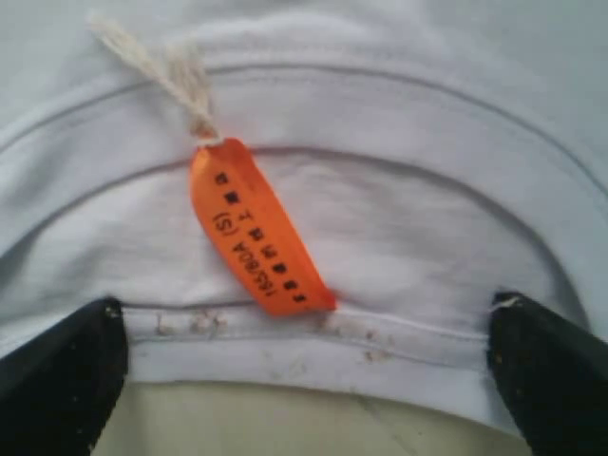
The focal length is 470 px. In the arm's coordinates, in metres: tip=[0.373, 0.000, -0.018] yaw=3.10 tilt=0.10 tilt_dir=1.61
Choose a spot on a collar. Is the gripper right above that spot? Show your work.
Collar: pixel (380, 357)
Going straight down, the gripper lands at: (308, 328)
Error right in the picture ≈ 0.019 m
Error up in the picture ≈ -0.009 m
Picture right, in the arm's axes = (cos(yaw), sin(yaw)) = (cos(3.10), sin(3.10)) = (-0.999, 0.042)
Picture up, in the arm's axes = (-sin(yaw), cos(yaw)) = (-0.042, -0.999)
Move = error right × picture right + error up × picture up = 0.019 × (-0.999, 0.042) + (-0.009) × (-0.042, -0.999) = (-0.019, 0.010) m
Goal = tip + move = (0.373, 0.000) + (-0.019, 0.010) = (0.354, 0.010) m
Length of the move = √((-0.019)² + 0.010²) = 0.021 m
Lined up (within 0.02 m)? 0.021 ≥ 0.02, so no
